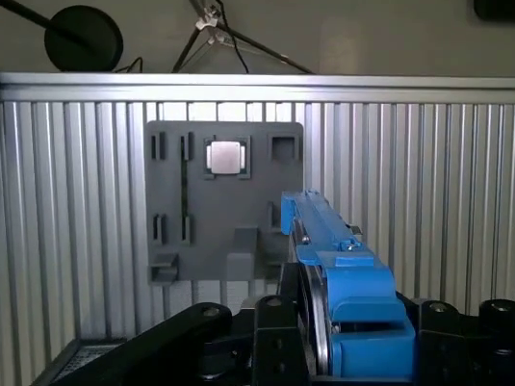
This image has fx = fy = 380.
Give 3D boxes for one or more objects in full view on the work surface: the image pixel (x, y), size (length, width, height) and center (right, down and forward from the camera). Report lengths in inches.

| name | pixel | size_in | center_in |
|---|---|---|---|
| gray plastic tray | [214, 190] | [8.4, 8.0, 5.8] | [-1.7, 0.8, 18.1] |

